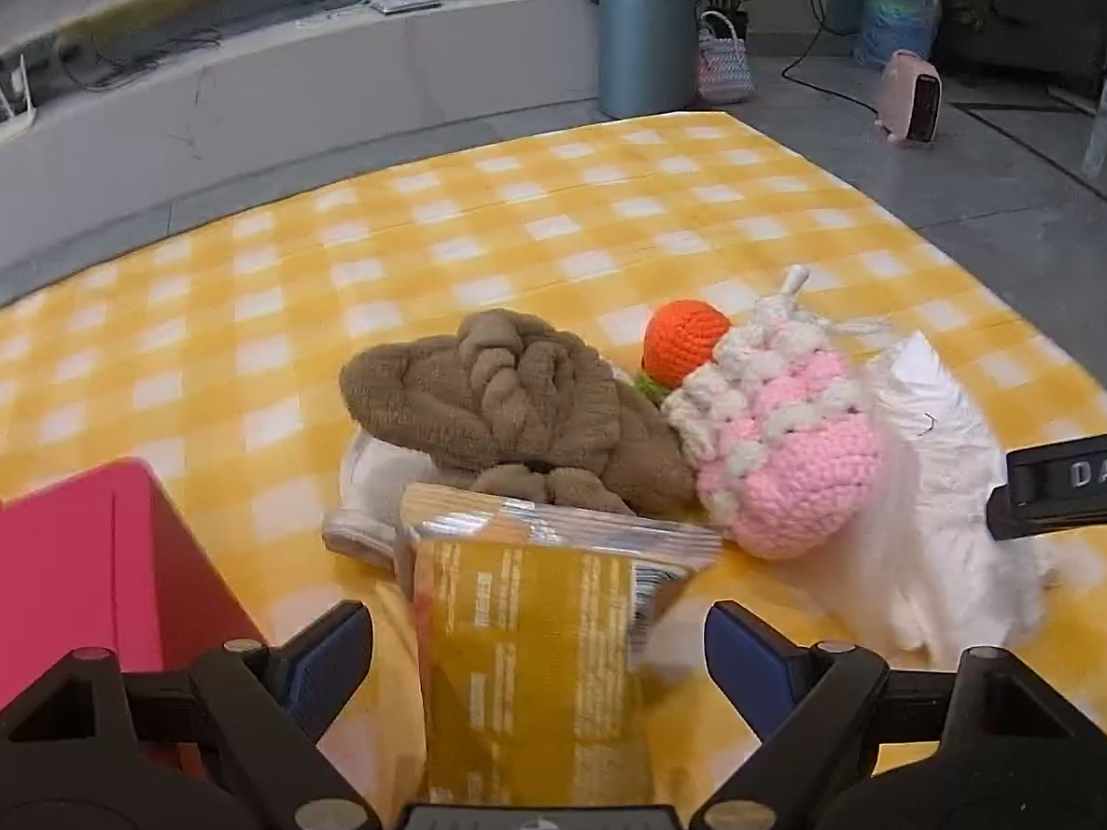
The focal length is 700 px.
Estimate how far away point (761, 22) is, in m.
1.951
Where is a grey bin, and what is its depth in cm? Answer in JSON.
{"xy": [646, 0], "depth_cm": 132.9}
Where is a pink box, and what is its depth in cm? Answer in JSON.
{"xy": [96, 548], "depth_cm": 12.5}
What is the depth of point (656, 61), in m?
1.441
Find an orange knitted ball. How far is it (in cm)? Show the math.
Location: (682, 332)
Edge pixels: (654, 380), (703, 302)
Span in the image = sqrt((703 - 654)^2 + (380 - 302)^2) = 92 px
Real span: about 4.1 cm
Depth = focal length * real span / span in the image = 700 * 4.1 / 92 = 31.2 cm
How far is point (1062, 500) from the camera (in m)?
0.139
